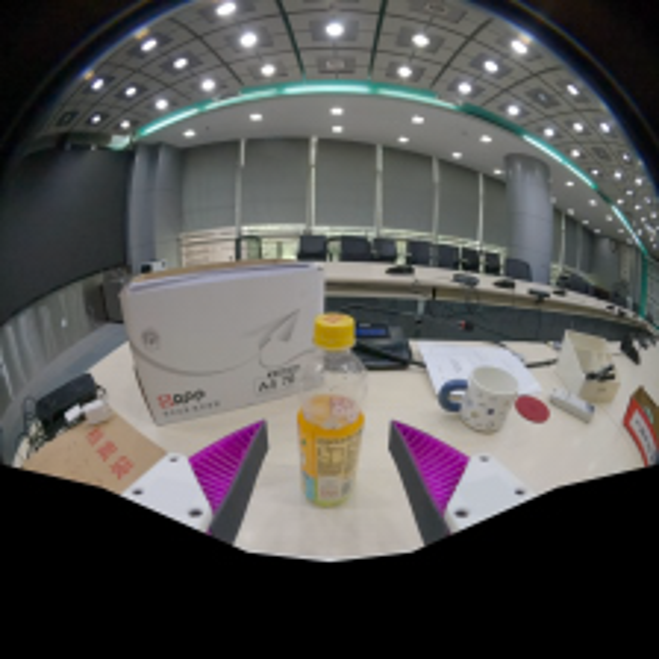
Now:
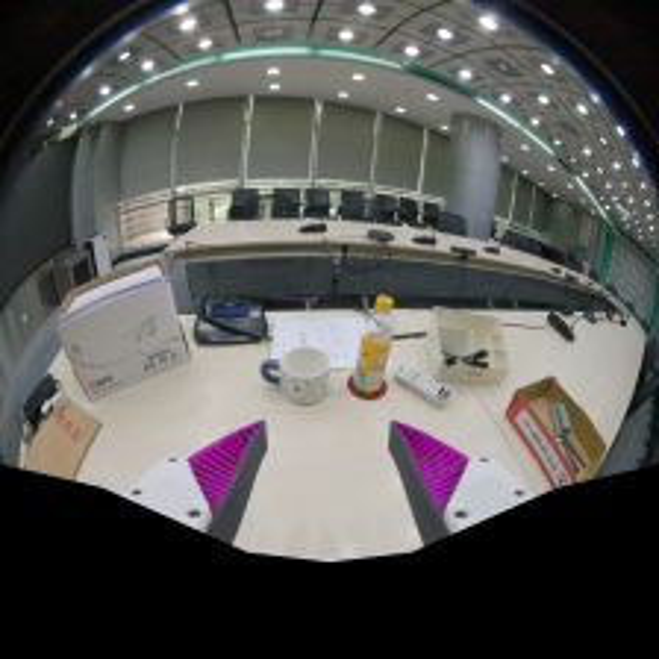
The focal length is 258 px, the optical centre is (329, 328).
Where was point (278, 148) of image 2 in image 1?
[343, 195]
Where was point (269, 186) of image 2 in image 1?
[336, 233]
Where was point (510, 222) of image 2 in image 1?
[562, 266]
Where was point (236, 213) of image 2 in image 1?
[305, 257]
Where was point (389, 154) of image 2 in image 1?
[450, 202]
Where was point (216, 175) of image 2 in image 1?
[282, 218]
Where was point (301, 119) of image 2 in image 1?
[364, 165]
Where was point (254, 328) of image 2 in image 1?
[400, 352]
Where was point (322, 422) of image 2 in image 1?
[512, 448]
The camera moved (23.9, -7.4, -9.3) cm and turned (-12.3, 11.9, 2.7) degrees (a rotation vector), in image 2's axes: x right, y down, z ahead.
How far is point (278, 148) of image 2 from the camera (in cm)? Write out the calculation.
In image 1: (343, 195)
Lens distortion: too large to triangulate
Estimated depth ≈ 396.1 cm
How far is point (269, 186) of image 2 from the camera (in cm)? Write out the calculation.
In image 1: (336, 233)
Lens distortion: too large to triangulate
Estimated depth ≈ 435.9 cm
